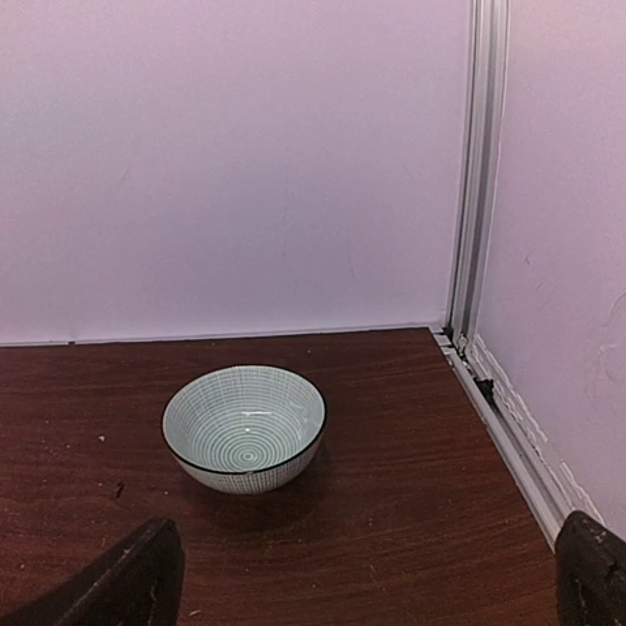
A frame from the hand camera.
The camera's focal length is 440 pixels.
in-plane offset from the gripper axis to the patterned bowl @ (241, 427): left by 0.09 metres; down by 0.12 metres
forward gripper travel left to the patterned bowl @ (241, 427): 0.19 metres
